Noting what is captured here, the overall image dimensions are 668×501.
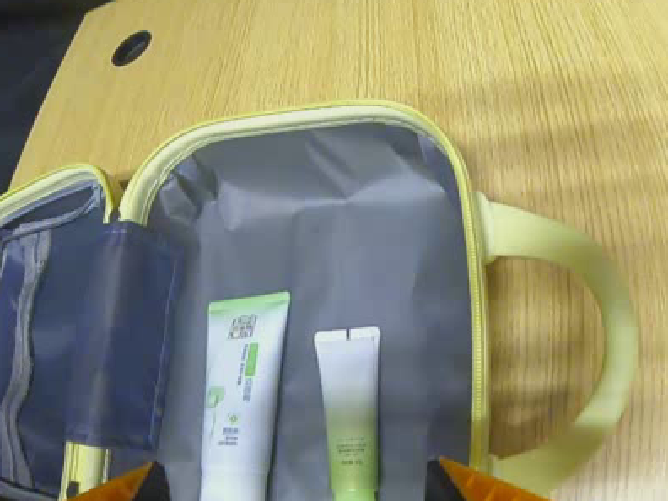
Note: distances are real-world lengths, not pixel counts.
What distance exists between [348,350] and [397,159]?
0.13 meters

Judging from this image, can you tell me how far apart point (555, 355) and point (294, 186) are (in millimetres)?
198

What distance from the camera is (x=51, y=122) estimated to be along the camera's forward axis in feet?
1.81

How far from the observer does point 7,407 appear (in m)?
0.34

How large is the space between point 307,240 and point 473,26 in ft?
0.74

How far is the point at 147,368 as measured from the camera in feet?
1.00

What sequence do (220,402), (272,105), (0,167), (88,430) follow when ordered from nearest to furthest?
(88,430), (220,402), (272,105), (0,167)

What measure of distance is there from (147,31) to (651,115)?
1.697 ft

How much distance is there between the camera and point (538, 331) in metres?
0.28

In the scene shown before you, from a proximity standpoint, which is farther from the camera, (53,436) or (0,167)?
(0,167)

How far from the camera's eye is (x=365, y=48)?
404mm

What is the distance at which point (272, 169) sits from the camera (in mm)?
342

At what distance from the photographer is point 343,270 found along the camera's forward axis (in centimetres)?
32.7

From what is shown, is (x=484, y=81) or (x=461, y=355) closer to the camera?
(x=461, y=355)

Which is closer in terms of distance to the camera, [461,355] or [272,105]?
[461,355]

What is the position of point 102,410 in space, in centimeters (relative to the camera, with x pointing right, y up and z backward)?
(-12.5, -10.0, -26.6)

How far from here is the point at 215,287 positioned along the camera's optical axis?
0.36m

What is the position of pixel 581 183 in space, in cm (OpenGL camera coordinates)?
(14.8, 4.5, -29.7)

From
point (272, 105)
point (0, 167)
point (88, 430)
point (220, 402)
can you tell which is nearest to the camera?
point (88, 430)

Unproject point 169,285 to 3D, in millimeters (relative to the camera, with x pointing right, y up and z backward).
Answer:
(-105, -26, -338)

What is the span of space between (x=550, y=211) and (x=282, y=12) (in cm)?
32.7

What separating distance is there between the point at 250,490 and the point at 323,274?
0.15 metres

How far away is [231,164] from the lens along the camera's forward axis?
0.35 m
